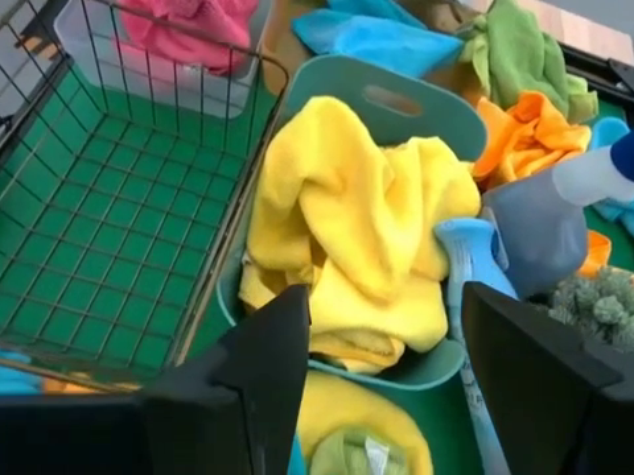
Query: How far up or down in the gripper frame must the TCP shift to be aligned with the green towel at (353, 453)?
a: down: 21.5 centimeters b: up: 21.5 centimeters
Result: a
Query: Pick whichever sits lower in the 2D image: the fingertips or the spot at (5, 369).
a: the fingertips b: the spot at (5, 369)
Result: b
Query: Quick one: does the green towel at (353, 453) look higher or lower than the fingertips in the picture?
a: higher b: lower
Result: b
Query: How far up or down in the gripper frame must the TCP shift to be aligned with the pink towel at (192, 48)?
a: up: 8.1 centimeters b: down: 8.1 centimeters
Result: a
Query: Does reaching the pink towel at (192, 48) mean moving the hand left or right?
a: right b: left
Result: b
